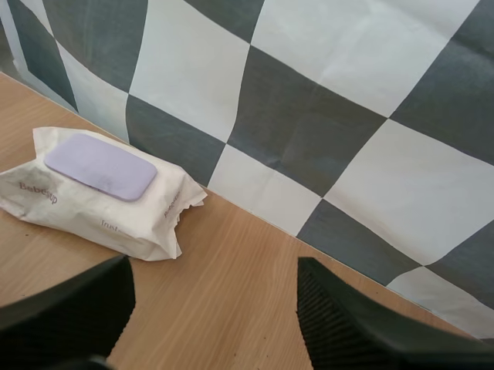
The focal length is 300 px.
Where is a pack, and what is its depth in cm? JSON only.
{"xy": [93, 209], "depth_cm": 31.9}
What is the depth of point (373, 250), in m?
0.420
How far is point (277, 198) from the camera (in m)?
0.442
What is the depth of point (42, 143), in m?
0.379
